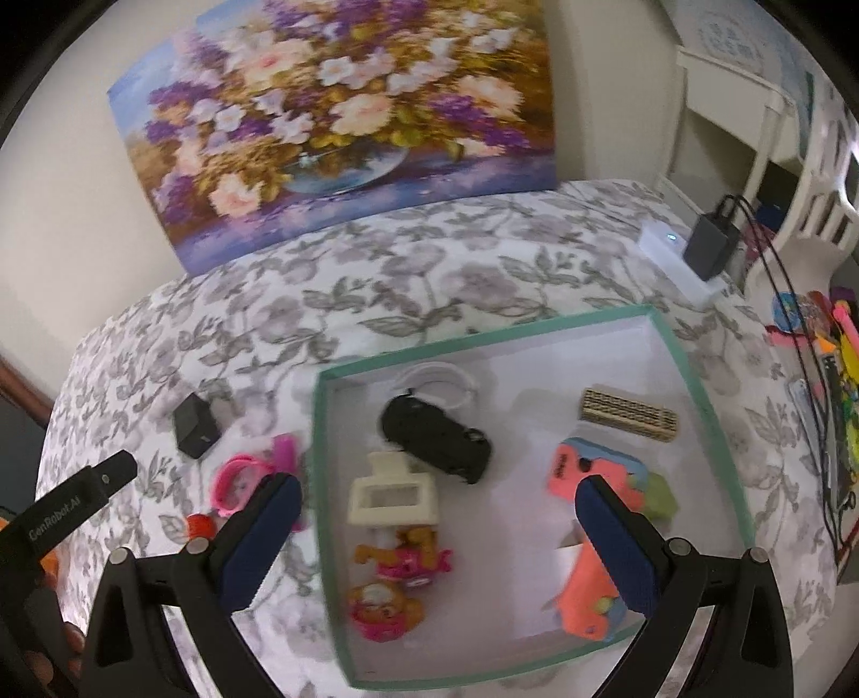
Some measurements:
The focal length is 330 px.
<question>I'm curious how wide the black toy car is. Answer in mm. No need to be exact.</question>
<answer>about 34 millimeters</answer>
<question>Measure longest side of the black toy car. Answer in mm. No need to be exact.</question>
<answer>about 75 millimeters</answer>
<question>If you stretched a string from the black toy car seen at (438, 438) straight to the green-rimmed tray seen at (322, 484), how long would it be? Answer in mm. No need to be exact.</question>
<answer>about 87 millimeters</answer>
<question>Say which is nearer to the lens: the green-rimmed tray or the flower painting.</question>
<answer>the green-rimmed tray</answer>
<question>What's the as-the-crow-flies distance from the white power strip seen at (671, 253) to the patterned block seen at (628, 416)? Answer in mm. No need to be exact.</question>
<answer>about 215 millimeters</answer>
